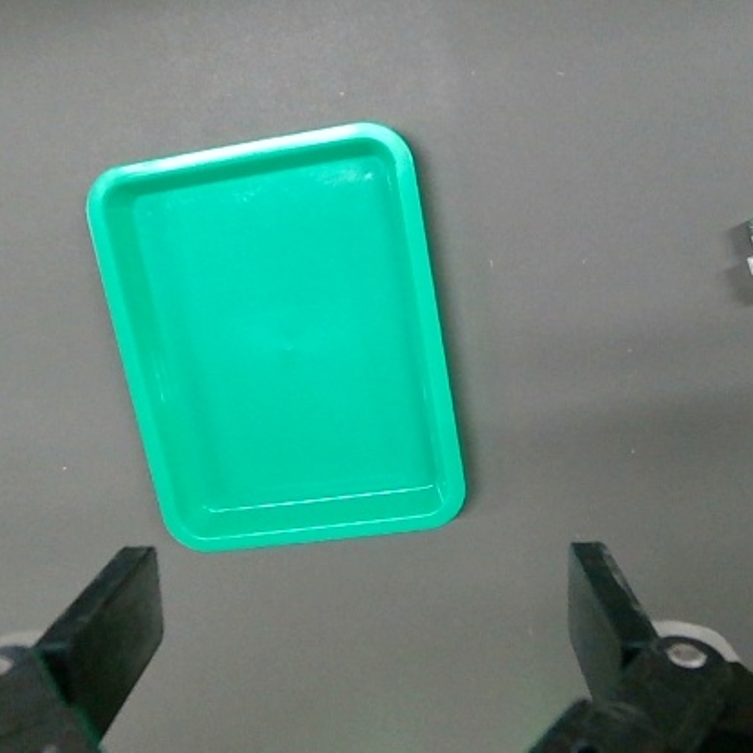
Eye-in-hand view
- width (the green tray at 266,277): 26.2 cm
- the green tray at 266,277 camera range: 57.7 cm
